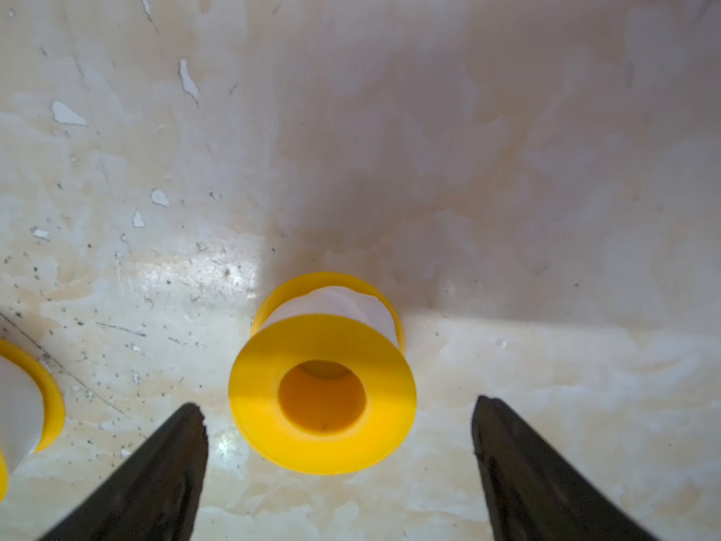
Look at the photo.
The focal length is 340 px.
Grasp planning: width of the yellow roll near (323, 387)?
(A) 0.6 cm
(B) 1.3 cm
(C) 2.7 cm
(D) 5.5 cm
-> D
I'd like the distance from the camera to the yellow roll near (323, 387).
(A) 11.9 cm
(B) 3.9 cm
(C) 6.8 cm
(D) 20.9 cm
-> A
